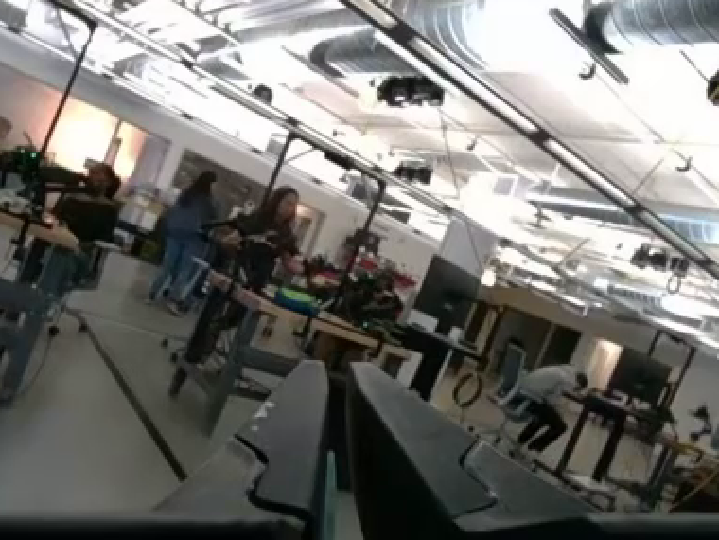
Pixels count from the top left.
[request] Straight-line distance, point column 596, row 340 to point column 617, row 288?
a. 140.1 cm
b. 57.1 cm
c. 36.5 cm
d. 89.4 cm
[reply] b.
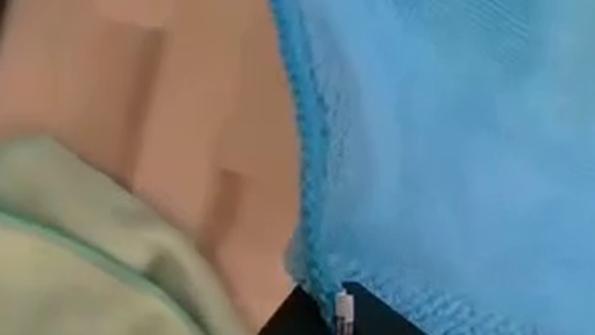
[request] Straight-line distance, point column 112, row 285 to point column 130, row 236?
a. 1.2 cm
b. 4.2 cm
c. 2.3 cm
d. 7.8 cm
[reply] c.
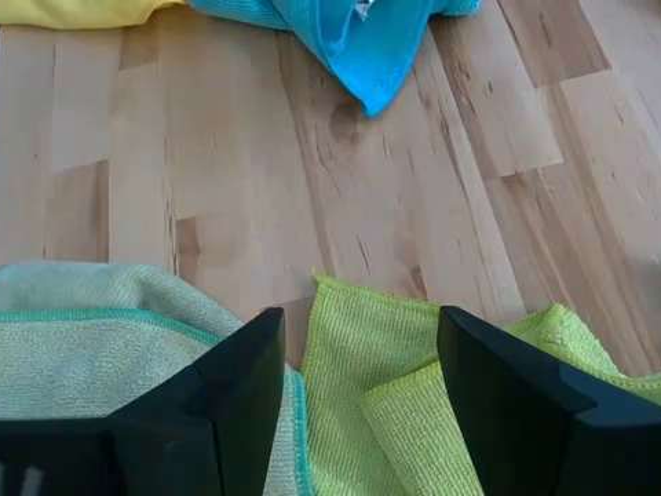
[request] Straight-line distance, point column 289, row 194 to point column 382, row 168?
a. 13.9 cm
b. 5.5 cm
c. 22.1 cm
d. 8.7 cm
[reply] b.
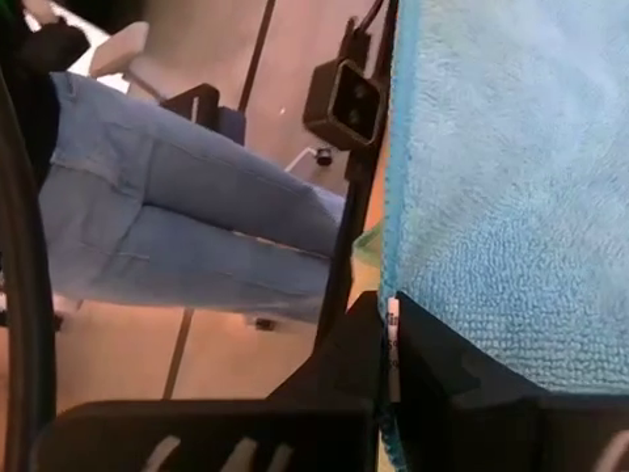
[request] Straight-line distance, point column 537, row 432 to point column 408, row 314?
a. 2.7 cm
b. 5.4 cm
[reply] b.
